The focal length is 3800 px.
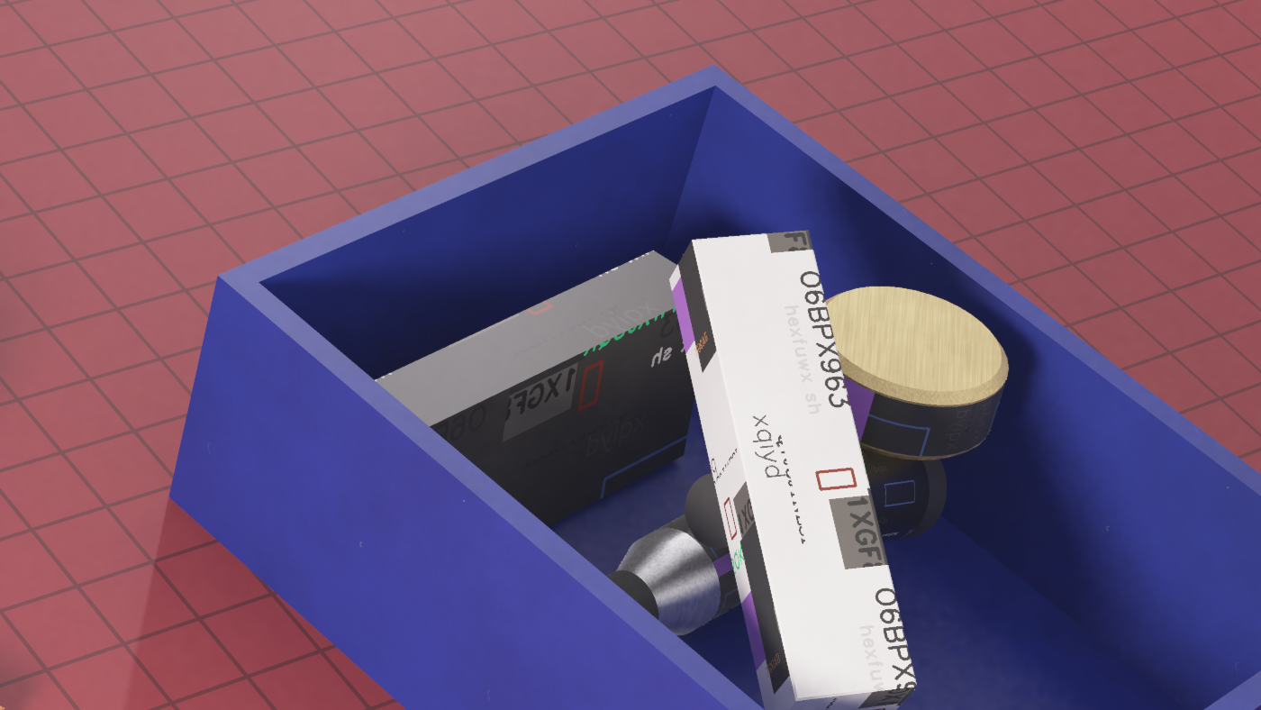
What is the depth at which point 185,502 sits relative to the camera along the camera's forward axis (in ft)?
5.17

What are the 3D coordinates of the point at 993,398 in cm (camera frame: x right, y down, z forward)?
(15.0, 1.8, 157.4)

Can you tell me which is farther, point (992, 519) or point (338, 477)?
point (992, 519)

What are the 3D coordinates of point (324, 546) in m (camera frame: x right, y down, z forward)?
(-0.122, 0.076, 1.520)

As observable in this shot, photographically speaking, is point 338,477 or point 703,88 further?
point 703,88

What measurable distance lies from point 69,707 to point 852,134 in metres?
0.60

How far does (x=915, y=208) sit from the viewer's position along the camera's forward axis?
187.1cm

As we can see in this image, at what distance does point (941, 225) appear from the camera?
6.120 feet

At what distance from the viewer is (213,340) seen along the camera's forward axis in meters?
1.52

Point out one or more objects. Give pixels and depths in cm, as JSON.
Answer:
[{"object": "can", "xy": [916, 372], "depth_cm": 156.4}]

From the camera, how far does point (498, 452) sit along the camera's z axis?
5.102ft

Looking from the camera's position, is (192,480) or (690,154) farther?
(690,154)

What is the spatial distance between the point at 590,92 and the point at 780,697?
20.28 inches

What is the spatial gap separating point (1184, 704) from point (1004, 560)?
103mm

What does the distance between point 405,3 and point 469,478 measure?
1.661ft

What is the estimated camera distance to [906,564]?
1.66 meters

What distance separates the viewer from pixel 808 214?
168.3 centimetres

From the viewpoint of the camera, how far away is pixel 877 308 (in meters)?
1.60
